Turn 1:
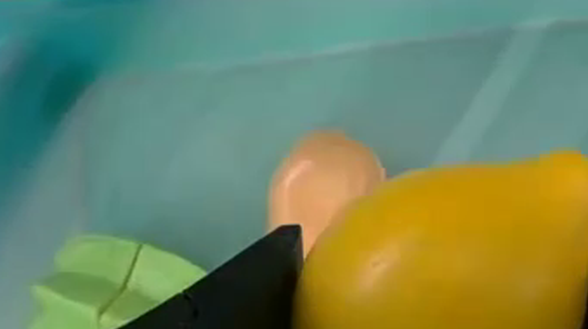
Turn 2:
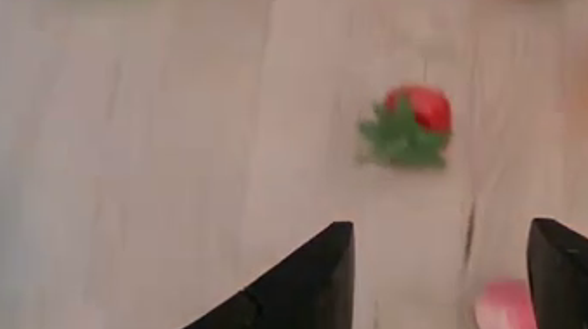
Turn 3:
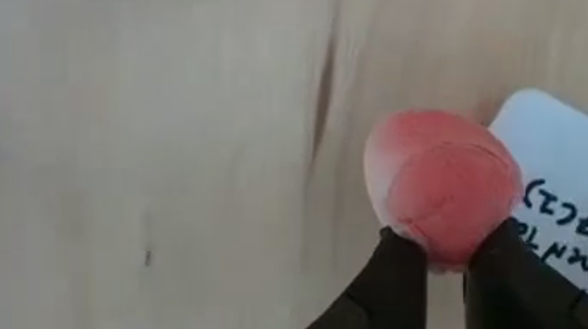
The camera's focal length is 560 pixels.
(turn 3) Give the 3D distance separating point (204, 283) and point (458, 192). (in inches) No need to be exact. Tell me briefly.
roughly 2 inches
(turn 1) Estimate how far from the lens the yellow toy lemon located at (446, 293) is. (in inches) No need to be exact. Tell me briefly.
It's roughly 3 inches from the lens.
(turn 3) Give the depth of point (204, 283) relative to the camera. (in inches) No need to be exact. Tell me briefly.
That's 4 inches.
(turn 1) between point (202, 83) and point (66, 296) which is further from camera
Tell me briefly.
Point (202, 83) sits farther back.
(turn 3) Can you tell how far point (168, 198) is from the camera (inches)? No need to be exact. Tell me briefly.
It's about 4 inches away.
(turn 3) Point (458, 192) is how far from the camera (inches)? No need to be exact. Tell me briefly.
Looks like 3 inches.
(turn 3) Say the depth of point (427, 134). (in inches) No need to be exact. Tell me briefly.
Looks like 4 inches.
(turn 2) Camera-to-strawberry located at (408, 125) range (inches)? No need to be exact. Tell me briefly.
The camera is 9 inches from the strawberry located at (408, 125).
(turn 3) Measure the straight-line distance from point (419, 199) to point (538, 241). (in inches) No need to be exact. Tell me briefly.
Roughly 1 inch in a straight line.
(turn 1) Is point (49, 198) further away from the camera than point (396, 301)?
yes
